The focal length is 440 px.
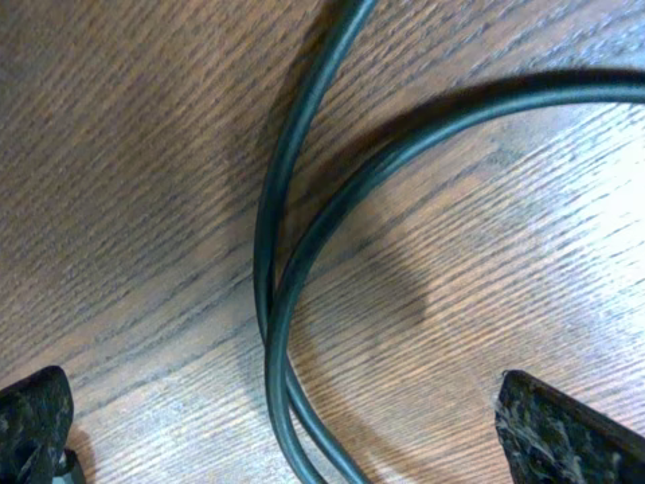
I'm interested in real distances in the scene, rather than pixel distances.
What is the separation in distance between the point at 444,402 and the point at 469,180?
6.7 centimetres

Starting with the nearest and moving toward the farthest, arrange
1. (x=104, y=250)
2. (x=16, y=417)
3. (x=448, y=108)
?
(x=16, y=417)
(x=448, y=108)
(x=104, y=250)

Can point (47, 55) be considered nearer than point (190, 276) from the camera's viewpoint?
Yes

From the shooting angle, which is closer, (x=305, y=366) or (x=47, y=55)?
(x=47, y=55)

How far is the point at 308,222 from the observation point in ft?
0.360

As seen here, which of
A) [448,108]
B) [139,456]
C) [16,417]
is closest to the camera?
[16,417]

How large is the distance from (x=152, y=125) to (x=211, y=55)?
0.023m

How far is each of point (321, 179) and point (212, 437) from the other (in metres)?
0.099

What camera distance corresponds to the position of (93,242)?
4.64 inches

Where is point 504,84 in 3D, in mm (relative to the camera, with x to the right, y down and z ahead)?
(38, -33, 93)

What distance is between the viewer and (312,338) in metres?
0.125

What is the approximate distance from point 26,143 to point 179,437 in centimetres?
10.7

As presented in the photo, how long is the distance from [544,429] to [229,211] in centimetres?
8.2

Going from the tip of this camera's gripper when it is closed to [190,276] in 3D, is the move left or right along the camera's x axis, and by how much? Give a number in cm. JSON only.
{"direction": "left", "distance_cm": 2.9}

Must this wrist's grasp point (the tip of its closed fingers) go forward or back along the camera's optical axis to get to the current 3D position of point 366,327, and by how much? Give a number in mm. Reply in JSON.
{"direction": "forward", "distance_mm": 28}

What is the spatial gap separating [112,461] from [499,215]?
0.522 feet

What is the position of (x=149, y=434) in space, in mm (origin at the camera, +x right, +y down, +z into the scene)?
(-61, 68, 149)

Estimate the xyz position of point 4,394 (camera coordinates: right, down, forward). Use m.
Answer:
(-0.057, 0.027, 0.073)

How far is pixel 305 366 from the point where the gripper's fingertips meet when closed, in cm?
3.5

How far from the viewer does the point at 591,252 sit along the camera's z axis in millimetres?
108

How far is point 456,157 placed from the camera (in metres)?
0.101

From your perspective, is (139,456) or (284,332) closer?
(284,332)

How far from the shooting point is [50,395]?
83 millimetres

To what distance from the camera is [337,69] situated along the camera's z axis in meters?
0.094

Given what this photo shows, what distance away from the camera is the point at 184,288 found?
0.122 meters

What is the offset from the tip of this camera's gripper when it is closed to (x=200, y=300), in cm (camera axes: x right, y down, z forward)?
(-2.7, -1.8, 2.9)

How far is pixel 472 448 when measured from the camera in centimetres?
13.8
